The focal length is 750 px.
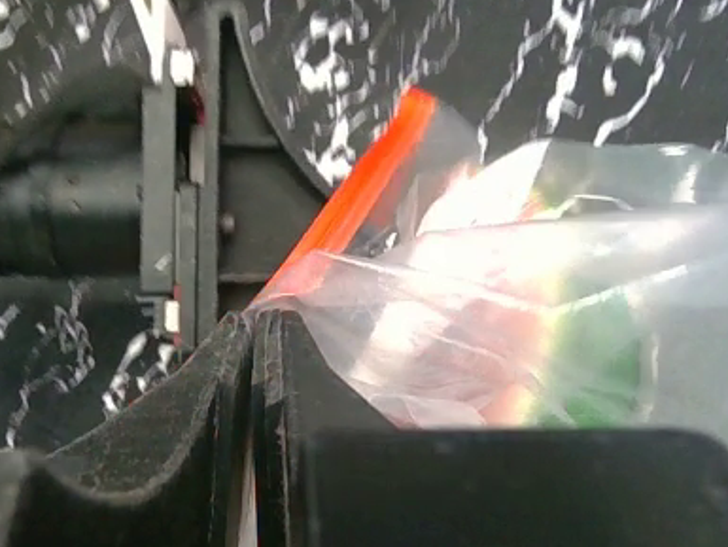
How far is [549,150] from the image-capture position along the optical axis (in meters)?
0.351

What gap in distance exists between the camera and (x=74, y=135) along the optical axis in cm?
24.0

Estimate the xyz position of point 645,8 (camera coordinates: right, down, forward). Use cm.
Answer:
(13.8, -13.1, 37.3)

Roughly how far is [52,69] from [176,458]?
0.364 meters

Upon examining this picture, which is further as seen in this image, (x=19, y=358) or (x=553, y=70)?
(x=553, y=70)

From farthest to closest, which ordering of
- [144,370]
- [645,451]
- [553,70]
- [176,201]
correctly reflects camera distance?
[553,70] → [144,370] → [176,201] → [645,451]

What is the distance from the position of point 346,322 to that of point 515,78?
0.206 metres

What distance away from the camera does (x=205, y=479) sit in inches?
3.64

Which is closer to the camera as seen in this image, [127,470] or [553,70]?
[127,470]

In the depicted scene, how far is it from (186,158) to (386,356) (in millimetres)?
91

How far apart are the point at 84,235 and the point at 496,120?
207 millimetres

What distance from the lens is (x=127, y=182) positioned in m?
0.234

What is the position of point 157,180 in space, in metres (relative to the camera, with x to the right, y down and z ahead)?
(-0.064, -0.029, 0.225)

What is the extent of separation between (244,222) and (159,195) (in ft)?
0.092

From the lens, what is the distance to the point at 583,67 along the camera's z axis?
0.366 meters

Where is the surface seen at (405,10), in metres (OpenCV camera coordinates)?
(0.021, -0.136, 0.381)

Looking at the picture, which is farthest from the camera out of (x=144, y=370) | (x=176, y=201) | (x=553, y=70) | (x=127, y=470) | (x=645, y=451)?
(x=553, y=70)

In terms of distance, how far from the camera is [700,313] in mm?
295

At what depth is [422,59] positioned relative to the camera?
1.220 feet

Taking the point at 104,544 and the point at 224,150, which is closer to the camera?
the point at 104,544

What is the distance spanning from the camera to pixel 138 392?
330mm

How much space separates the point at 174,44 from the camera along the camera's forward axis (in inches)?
9.06

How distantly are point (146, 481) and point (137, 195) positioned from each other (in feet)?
0.585
